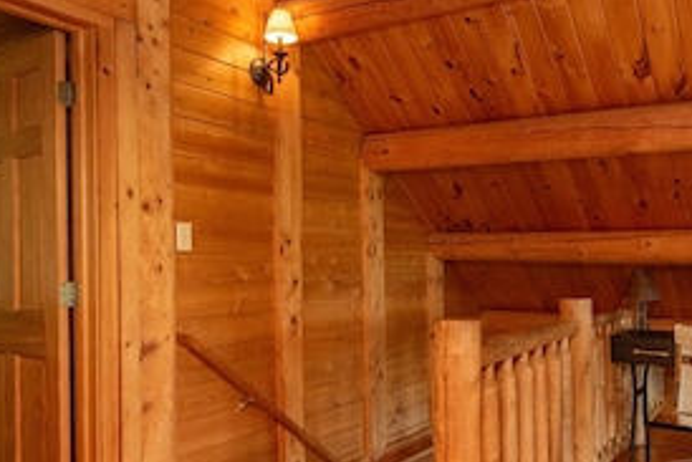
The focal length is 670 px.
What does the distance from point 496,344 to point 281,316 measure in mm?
1294

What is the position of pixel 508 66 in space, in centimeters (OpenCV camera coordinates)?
(80, -79, 326)

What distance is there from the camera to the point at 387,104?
12.3 feet

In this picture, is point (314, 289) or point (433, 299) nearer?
point (314, 289)

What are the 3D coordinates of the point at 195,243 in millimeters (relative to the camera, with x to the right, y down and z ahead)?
(-606, 61, 2782)

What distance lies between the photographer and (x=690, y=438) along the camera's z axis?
4.01 metres

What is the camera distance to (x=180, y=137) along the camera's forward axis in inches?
108

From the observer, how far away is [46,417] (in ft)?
8.26

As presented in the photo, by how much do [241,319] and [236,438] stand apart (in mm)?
521

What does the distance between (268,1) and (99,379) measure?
6.25ft

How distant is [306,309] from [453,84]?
4.58ft

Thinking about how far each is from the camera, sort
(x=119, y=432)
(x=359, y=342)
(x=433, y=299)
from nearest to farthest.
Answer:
(x=119, y=432)
(x=359, y=342)
(x=433, y=299)

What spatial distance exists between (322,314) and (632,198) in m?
1.84

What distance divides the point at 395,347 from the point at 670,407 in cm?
210

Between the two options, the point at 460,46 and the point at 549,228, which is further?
the point at 549,228

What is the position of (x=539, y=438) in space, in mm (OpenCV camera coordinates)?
(771, 826, 2551)

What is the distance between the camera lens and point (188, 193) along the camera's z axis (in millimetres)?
2766

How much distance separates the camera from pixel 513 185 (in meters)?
3.97

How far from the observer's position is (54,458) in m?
2.47

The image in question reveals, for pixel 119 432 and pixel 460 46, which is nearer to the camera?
pixel 119 432

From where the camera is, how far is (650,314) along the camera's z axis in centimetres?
445

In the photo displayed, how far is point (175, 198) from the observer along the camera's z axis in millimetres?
2700

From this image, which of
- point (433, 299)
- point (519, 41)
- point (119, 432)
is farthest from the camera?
point (433, 299)
